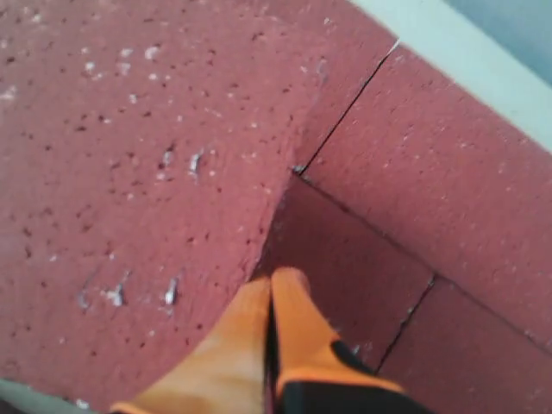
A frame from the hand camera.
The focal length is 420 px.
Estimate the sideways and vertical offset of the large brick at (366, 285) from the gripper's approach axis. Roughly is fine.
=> Right: 2 inches / down: 3 inches
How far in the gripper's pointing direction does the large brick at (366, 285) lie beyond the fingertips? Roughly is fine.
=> 5 inches
